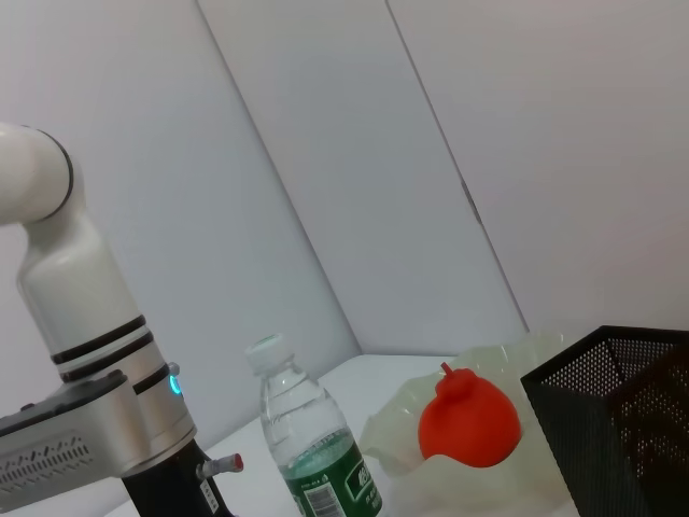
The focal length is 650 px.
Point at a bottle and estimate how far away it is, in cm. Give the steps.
Pixel: (314, 448)
Opposite edges: (269, 451), (343, 416)
Size in pixels = sqrt((343 - 269)^2 + (451 - 416)^2) = 82 px
Real size ≈ 6.0 cm
Depth = focal length * real size / size in pixels = 650 * 6.0 / 82 = 47.6 cm
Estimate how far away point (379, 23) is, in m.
0.675
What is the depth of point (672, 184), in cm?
48.9
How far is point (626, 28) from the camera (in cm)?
46.6
